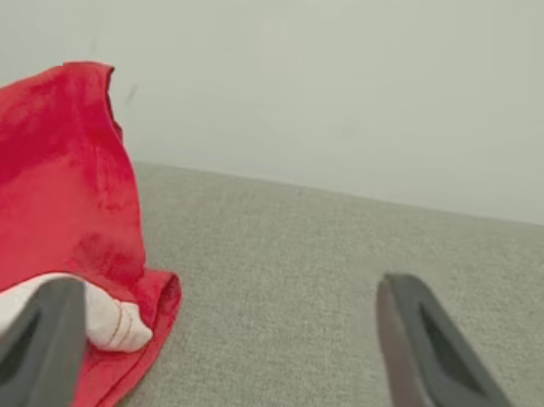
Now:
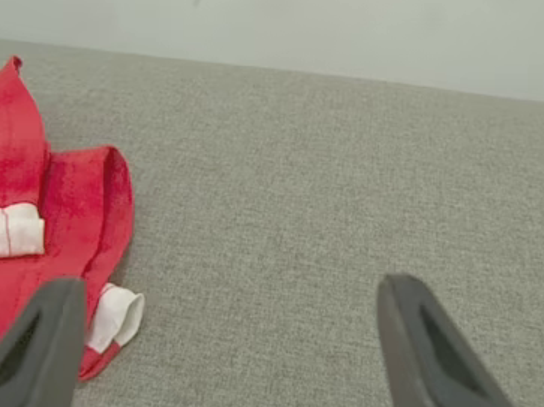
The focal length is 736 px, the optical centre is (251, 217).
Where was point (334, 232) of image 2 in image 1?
[236, 338]
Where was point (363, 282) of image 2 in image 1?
[259, 387]
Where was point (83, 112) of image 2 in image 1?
hidden
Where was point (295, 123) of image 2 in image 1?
[210, 228]
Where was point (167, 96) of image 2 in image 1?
hidden
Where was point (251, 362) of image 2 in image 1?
out of view
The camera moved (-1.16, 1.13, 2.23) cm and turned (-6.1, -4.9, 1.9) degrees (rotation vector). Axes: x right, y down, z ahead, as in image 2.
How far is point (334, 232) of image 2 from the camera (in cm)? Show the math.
Same point in image 1: (236, 338)
Lens distortion: small
With the camera's turn undone = (236, 338) rotated by (6.1, 4.9, -1.9) degrees = (302, 258)
Shift in x = 302 - 334 = -32 px
Pixels from centre = 302 - 251 = 51 px
Depth = (focal length * move right - pixels from centre * move ahead) / shift = (736 * (-1.16) - 51 * 2.23) / (-32) = (-853.76 - 113.73) / (-32) = -967.49 / (-32) = 30.2 cm
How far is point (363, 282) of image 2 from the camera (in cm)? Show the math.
Same point in image 1: (259, 387)
Lens distortion: small
With the camera's turn undone = (259, 387) rotated by (6.1, 4.9, -1.9) degrees = (326, 305)
Shift in x = 326 - 363 = -37 px
Pixels from centre = 326 - 251 = 75 px
Depth = (focal length * move right - pixels from centre * move ahead) / shift = (736 * (-1.16) - 75 * 2.23) / (-37) = (-853.76 - 167.25) / (-37) = -1021.01 / (-37) = 27.6 cm
